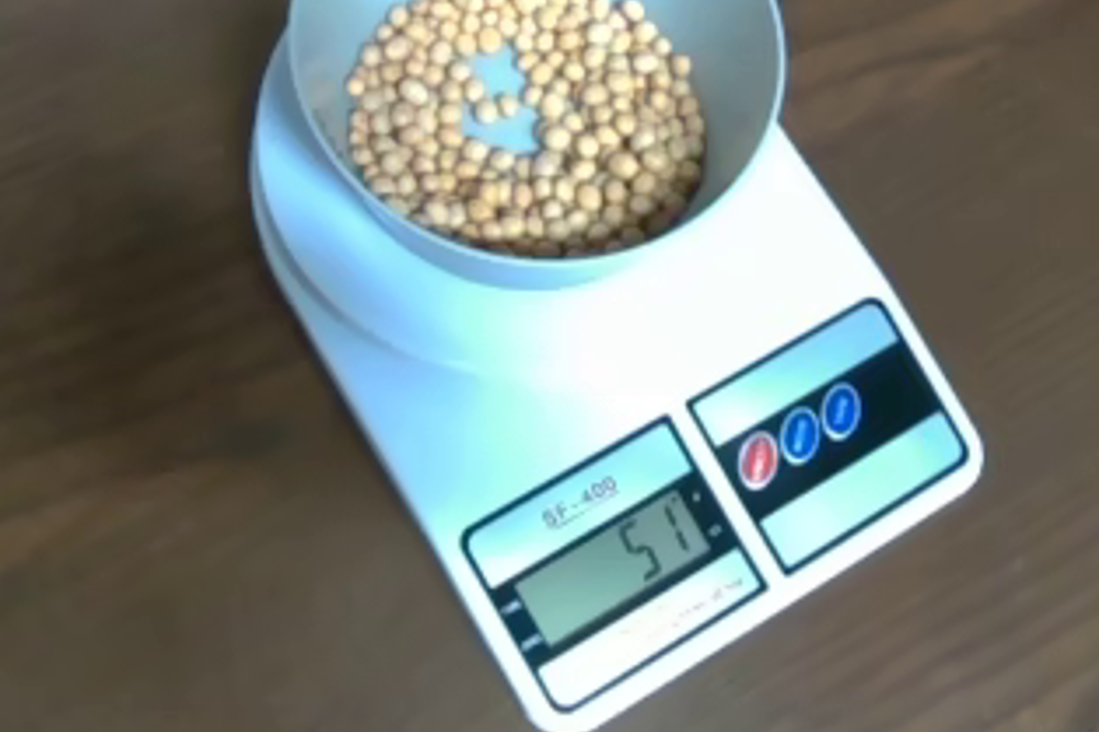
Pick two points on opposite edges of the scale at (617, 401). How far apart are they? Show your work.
Actual span ~ 14.9 cm
Edge pixels: (368, 432), (808, 172)
Span in pixels = sqrt((808 - 368)**2 + (432 - 172)**2) = 511 px
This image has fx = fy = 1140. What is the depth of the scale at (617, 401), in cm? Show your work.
Distance from the camera = focal length * actual span / span in pixels = 1140 * 14.9 / 511 = 33.2 cm
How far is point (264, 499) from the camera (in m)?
0.32
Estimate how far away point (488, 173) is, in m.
0.29
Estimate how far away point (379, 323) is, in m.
0.30
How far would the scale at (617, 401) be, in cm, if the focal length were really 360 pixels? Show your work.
Distance from the camera = focal length * actual span / span in pixels = 360 * 14.9 / 511 = 10.5 cm
